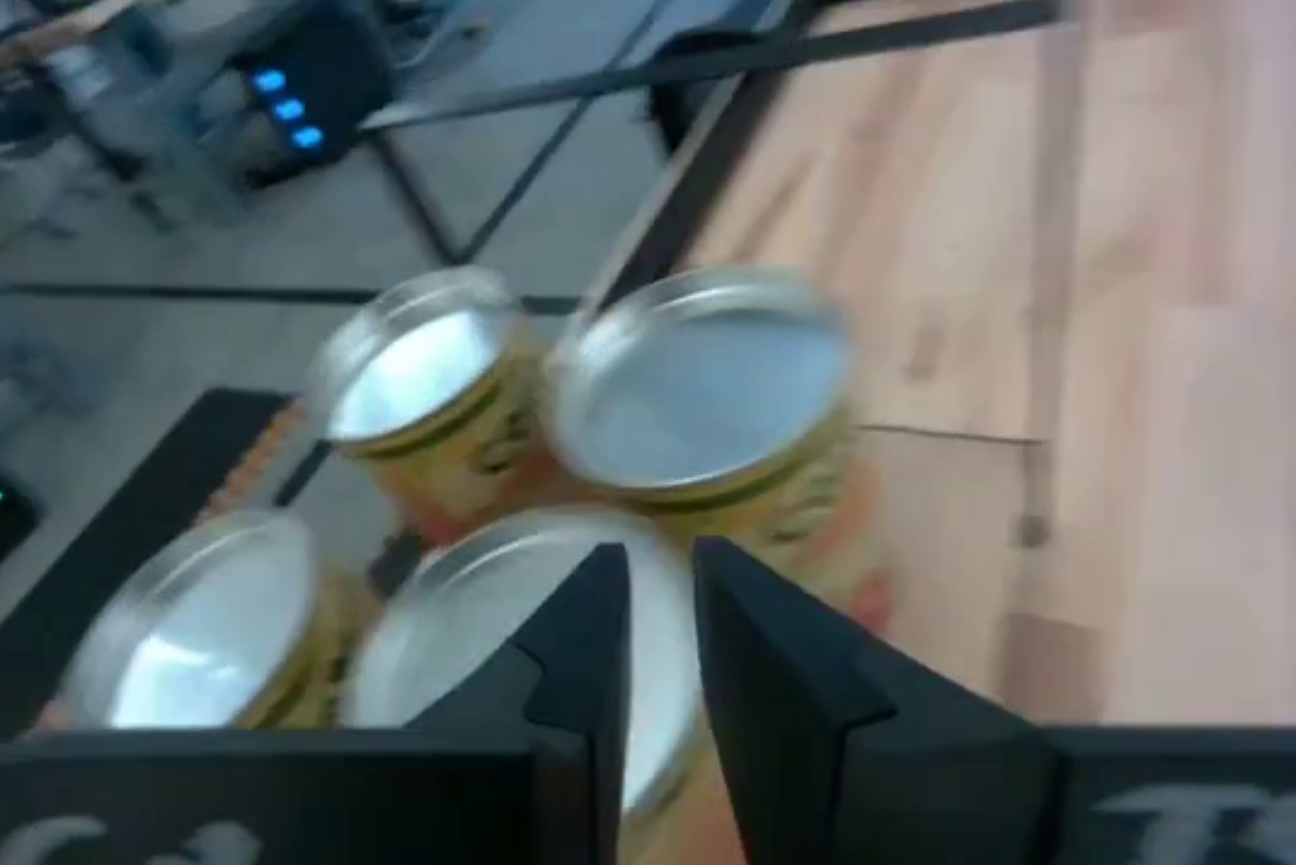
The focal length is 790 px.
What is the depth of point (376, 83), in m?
3.154
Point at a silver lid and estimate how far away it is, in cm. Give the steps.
Position in the image: (703, 371)
Edge pixels: (550, 418), (843, 335)
Size in the image = sqrt((843 - 550)^2 + (418 - 335)^2) = 305 px
Physical size ≈ 6.8 cm
Depth = focal length * physical size / size in the image = 790 * 6.8 / 305 = 17.6 cm
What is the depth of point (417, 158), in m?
2.780
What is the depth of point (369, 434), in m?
0.209
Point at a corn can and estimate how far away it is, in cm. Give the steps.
Position in the image: (422, 381)
Edge pixels: (353, 457), (538, 346)
Size in the image = sqrt((538 - 353)^2 + (457 - 346)^2) = 216 px
Physical size ≈ 6.0 cm
Depth = focal length * physical size / size in the image = 790 * 6.0 / 216 = 21.9 cm
